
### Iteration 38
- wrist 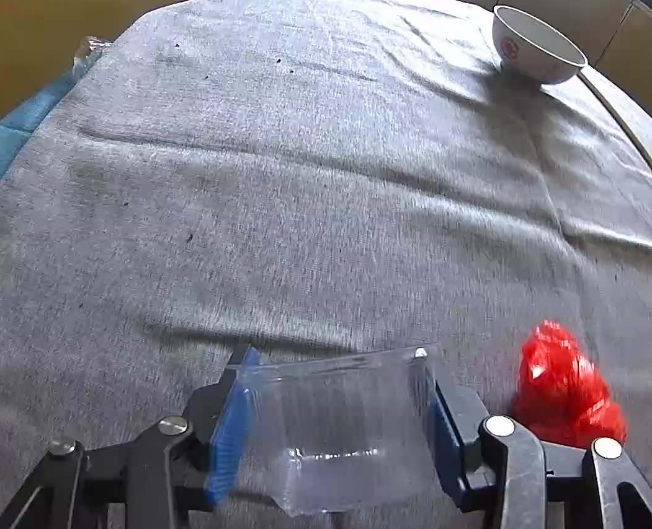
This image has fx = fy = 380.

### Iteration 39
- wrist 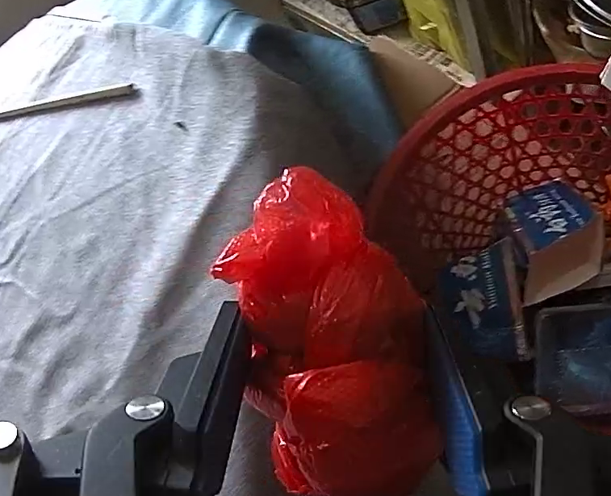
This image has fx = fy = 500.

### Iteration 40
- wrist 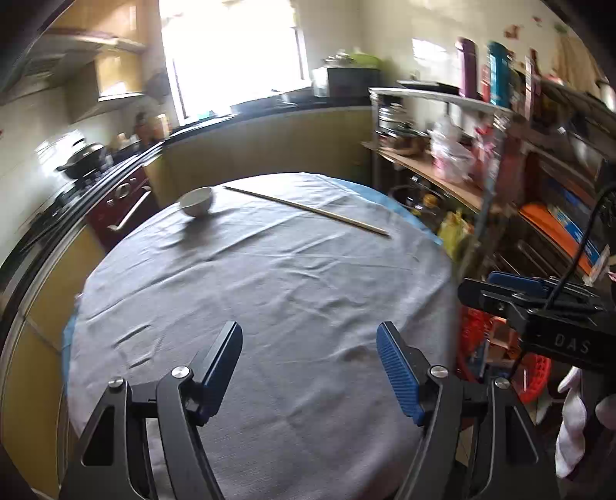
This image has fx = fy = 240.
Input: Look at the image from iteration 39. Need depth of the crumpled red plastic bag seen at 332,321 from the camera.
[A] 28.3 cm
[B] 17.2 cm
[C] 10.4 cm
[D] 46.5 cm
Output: C
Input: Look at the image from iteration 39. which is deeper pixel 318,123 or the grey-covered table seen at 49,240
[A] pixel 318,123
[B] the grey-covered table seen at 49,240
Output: B
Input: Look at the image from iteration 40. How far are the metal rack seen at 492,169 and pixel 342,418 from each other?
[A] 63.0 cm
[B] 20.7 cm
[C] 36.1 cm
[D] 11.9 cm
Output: A
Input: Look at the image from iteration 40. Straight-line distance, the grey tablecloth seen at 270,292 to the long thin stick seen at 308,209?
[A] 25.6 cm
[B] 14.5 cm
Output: A
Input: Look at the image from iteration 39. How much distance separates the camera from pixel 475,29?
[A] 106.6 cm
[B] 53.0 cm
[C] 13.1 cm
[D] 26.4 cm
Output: B
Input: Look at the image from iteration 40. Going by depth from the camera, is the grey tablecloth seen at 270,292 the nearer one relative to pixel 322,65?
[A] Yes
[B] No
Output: A
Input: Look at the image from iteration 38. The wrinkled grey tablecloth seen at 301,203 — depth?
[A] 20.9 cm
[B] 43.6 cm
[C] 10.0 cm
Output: A
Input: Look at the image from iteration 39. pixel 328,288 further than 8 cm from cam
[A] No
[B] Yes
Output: B
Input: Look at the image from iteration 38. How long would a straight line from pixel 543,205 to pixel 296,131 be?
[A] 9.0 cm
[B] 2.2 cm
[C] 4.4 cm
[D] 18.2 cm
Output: D
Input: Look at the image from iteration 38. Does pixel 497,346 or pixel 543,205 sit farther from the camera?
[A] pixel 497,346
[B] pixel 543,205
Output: B
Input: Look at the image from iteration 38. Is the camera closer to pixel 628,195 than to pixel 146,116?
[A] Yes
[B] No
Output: B
